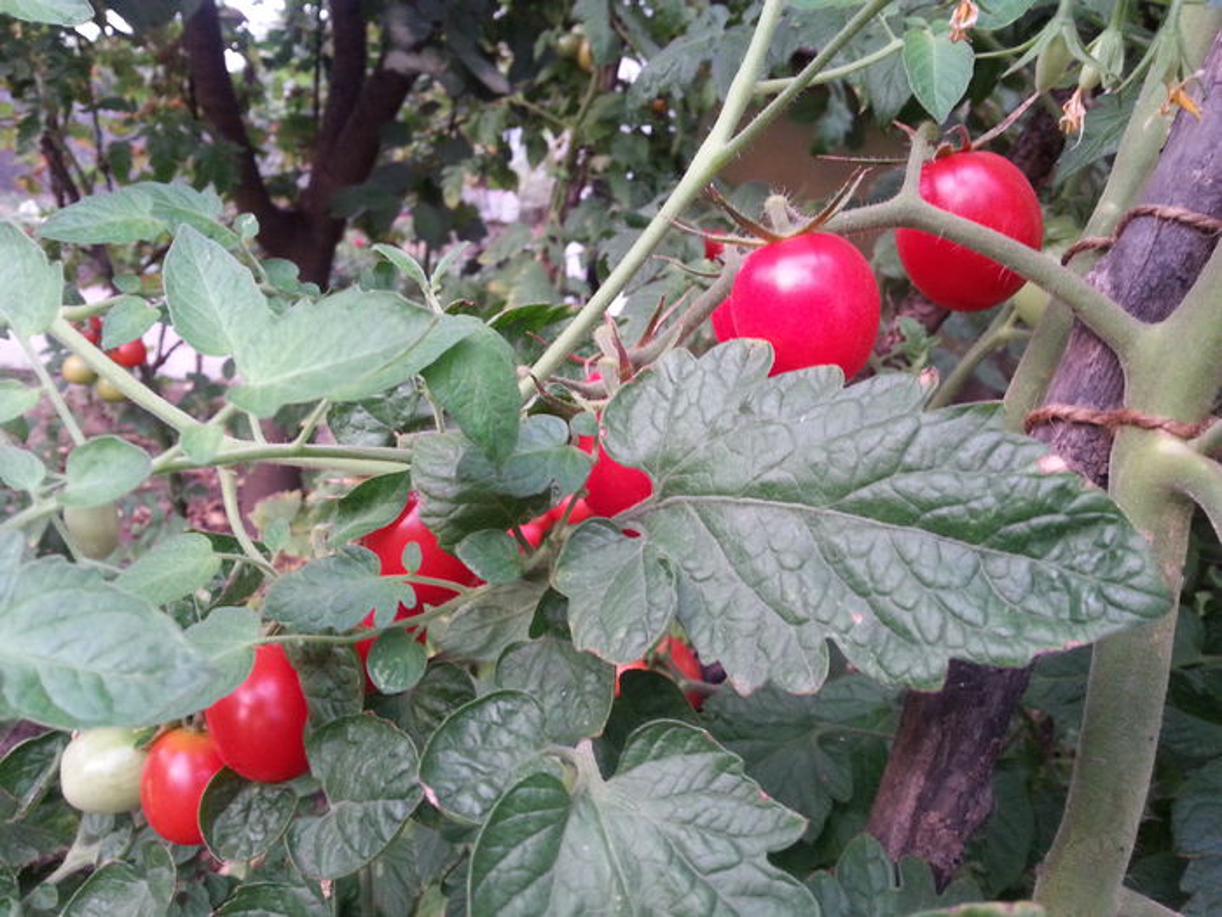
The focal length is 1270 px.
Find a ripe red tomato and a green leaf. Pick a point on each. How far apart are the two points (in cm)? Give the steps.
Ripe red tomato: pixel (978, 205), depth ≈ 28.9 cm
Green leaf: pixel (847, 531), depth ≈ 21.8 cm
Offset across the image ≈ 8.2 cm
Depth offset = 28.9 - 21.8 = 7.1 cm
Distance = √(offset across the image² + depth offset²) = √(8.2² + 7.1²) = 10.8 cm
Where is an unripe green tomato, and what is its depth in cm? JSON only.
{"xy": [102, 771], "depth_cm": 28.8}
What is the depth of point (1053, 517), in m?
0.208
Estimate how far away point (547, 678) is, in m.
0.238
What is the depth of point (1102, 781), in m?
0.246
